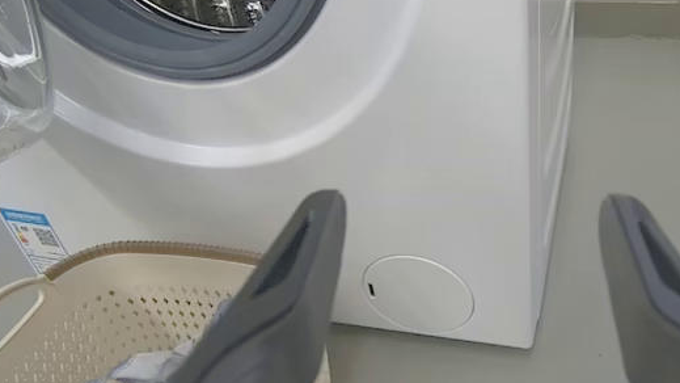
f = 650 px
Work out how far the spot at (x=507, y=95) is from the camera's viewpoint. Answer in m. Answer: 0.432 meters
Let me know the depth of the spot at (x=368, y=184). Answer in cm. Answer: 53.3 centimeters
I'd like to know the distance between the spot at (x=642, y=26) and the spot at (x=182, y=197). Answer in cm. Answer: 83.0 centimeters
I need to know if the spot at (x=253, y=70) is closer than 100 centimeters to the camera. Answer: yes
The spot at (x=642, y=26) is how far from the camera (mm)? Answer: 1035 millimeters
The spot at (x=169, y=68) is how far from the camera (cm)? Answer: 55.8 centimeters
